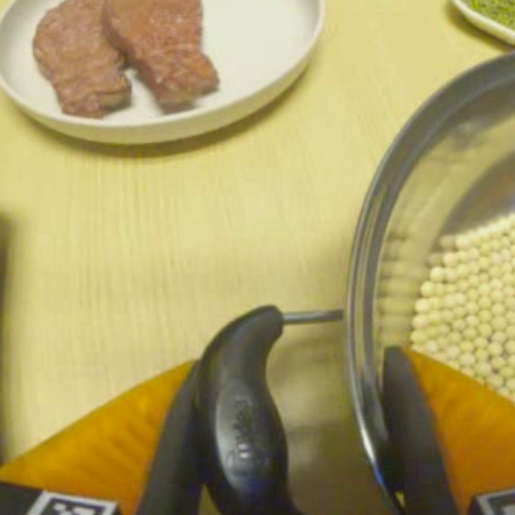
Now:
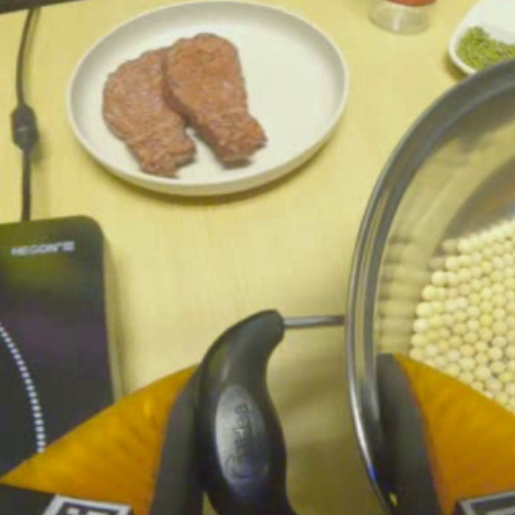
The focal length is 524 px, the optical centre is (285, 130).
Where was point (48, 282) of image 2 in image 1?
out of view
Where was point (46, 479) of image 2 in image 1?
on the gripper
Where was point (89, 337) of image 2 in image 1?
out of view
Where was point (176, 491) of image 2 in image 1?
on the gripper
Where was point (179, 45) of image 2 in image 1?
out of view
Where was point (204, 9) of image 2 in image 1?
out of view
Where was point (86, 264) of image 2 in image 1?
out of view
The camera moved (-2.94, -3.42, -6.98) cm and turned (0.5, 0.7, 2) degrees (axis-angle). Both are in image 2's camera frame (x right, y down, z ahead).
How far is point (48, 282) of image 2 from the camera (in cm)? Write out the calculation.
In image 1: out of view, so can't triangulate
Depth ≈ 23.3 cm
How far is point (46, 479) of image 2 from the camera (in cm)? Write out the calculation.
In image 1: it moves with the camera, so can't triangulate
Depth ≈ 7.5 cm
